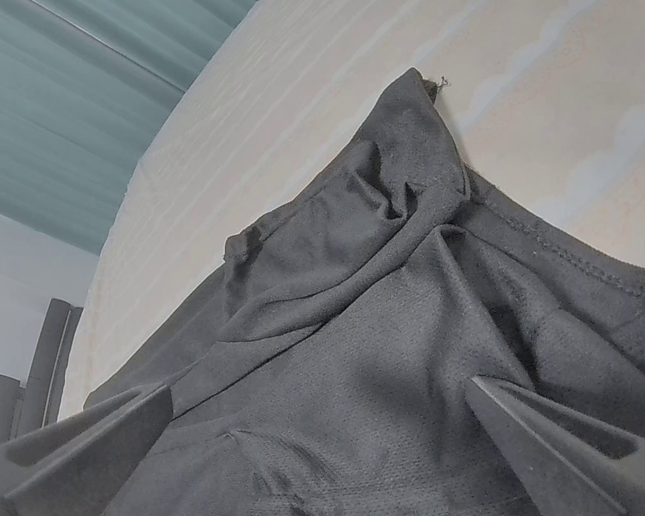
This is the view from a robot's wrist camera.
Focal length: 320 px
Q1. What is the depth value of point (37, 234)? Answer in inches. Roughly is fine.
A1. Roughly 76 in.

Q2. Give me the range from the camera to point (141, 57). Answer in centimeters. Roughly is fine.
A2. Roughly 128 cm.

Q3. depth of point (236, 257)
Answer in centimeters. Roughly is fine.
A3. Roughly 24 cm.

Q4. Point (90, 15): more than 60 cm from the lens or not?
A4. Yes.

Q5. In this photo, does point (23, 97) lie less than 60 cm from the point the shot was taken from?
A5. No.

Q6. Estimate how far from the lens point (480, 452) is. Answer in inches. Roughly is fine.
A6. Roughly 4 in.

